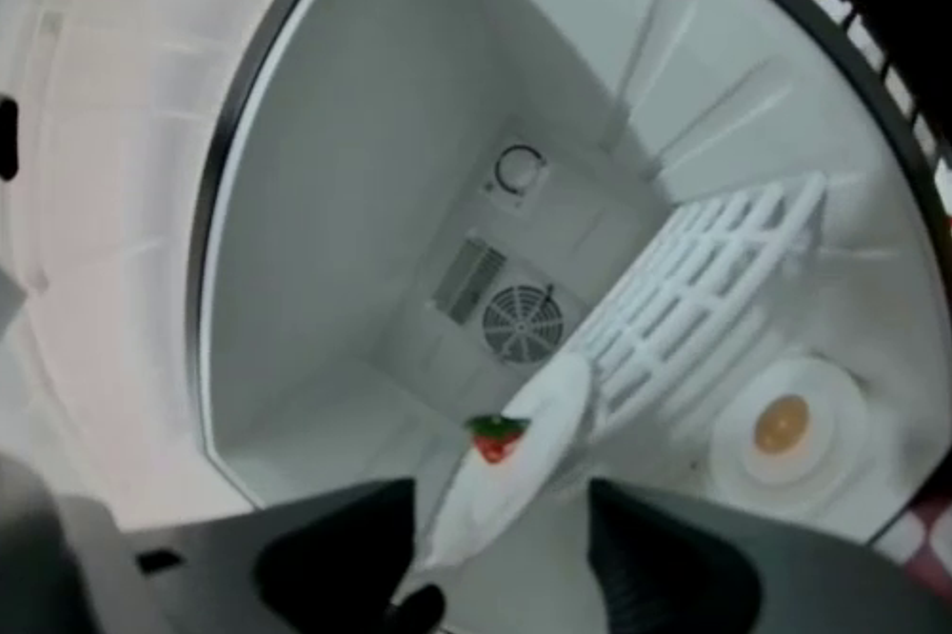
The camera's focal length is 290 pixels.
Estimate the round fan grille seen at [520, 320]'s real width, not how big it looks in the image. Use centimetres. Format: JSON
Answer:
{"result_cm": 8}
